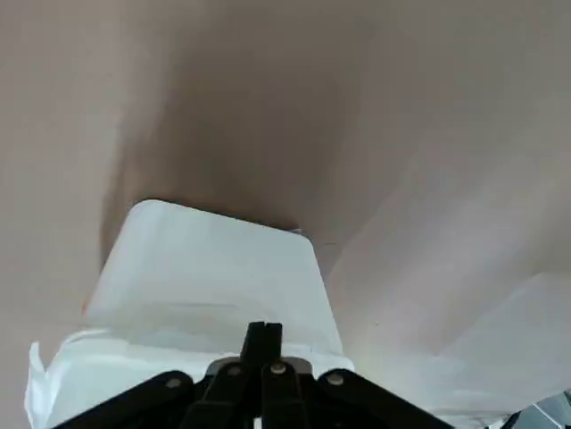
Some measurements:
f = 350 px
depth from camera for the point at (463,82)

19.3 cm

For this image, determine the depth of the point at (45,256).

25.1 cm

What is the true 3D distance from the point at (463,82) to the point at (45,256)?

30.1 cm

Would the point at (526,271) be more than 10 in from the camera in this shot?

yes

